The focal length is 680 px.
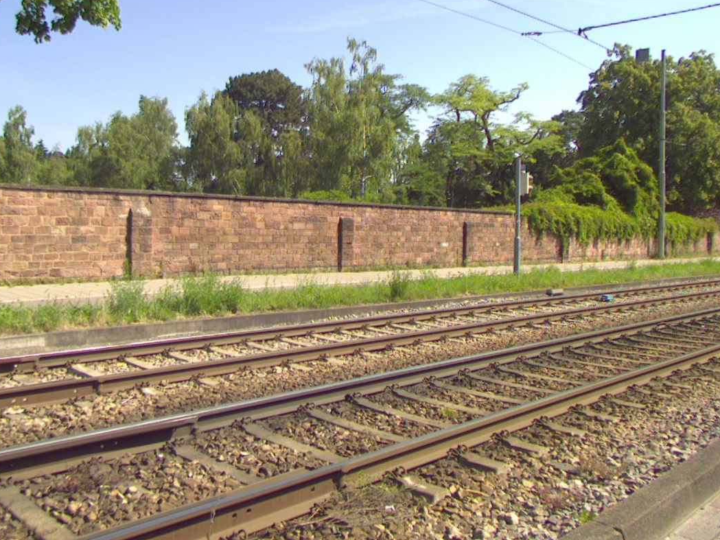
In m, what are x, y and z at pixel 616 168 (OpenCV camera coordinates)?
(13.47, -5.29, 39.18)

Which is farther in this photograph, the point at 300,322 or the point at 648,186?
the point at 648,186

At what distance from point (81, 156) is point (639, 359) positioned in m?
68.8

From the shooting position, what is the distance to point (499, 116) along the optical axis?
6310 cm

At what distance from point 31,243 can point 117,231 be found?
2007 millimetres

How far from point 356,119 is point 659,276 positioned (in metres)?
23.0

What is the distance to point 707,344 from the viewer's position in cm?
1069

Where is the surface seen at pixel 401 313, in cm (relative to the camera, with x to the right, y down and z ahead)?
(68, 72, 1220)

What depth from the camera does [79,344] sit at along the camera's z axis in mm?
8289

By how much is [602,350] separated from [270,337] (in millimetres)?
4539

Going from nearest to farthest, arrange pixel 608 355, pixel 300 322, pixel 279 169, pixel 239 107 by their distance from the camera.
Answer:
pixel 608 355
pixel 300 322
pixel 279 169
pixel 239 107

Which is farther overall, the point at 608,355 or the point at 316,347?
the point at 608,355

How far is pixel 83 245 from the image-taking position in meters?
14.4

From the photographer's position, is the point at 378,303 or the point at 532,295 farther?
the point at 532,295

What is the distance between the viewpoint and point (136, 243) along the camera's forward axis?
1550 centimetres

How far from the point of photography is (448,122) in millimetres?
60418

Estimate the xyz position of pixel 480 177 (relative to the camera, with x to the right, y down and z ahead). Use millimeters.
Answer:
(9308, -7110, 56230)

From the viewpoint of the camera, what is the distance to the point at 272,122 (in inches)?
2473

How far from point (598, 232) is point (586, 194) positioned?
241cm

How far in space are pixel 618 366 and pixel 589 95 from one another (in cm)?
6134

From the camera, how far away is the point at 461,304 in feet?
44.3

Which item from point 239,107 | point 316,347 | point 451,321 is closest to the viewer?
point 316,347

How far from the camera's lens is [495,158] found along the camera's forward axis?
2054 inches
